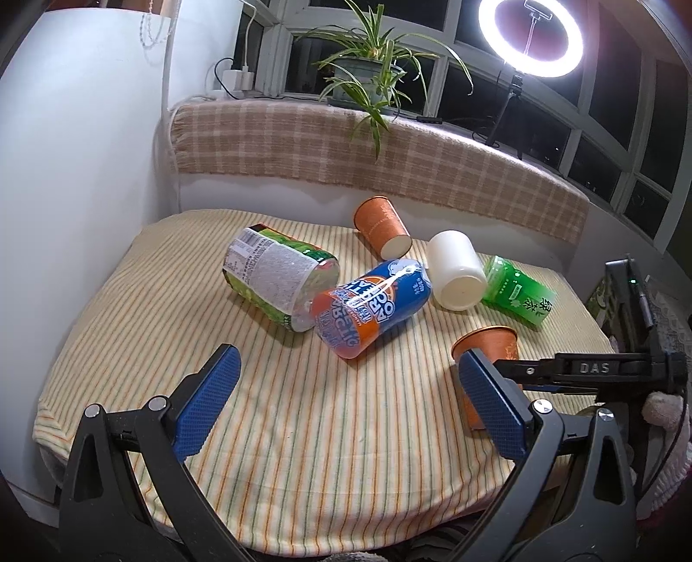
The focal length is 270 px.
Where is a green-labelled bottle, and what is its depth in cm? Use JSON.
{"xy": [277, 277], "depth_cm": 22.2}
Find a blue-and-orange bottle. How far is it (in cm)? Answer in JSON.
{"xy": [372, 309], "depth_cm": 22.5}
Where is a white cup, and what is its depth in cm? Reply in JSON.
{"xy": [456, 270], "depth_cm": 29.3}
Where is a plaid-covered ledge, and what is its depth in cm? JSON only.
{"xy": [389, 156], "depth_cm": 41.5}
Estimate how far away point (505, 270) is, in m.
0.320
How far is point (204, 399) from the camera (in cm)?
7.4
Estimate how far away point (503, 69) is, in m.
0.803
